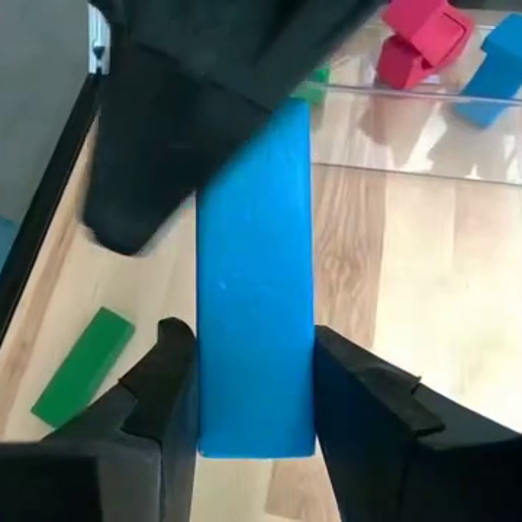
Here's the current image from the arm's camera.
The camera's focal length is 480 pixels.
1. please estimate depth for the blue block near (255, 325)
9.8 cm
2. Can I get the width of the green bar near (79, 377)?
2.5 cm
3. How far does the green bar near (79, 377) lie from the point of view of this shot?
27.9 cm
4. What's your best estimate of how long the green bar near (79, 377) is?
7.3 cm
